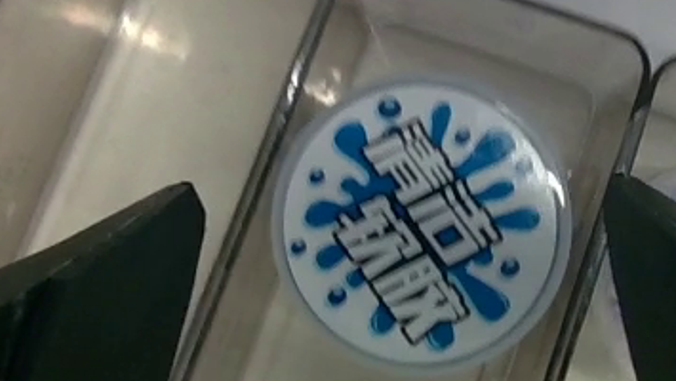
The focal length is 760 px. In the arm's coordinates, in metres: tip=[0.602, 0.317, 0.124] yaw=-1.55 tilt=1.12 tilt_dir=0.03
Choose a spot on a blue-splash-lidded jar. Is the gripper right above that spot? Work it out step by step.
Blue-splash-lidded jar: pixel (421, 225)
Going straight down, the gripper lands at: (405, 202)
Offset right in the picture ≈ 0.004 m
Offset up in the picture ≈ -0.005 m
Picture right, in the arm's axes = (cos(yaw), sin(yaw)) = (cos(-1.55), sin(-1.55)) = (0.021, -1.000)
Picture up, in the arm's axes = (-sin(yaw), cos(yaw)) = (1.000, 0.021)
Move = offset right × picture right + offset up × picture up = 0.004 × (0.021, -1.000) + (-0.005) × (1.000, 0.021) = (-0.005, -0.004) m
Goal = tip + move = (0.602, 0.317) + (-0.005, -0.004) = (0.597, 0.313) m
Length of the move = √((-0.005)² + (-0.004)²) = 0.006 m
Lined up (within 0.02 m)? 0.006 < 0.02, so yes
